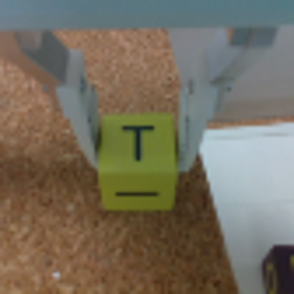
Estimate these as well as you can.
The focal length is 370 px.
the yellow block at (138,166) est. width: 3.3 centimetres
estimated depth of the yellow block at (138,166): 15.7 centimetres
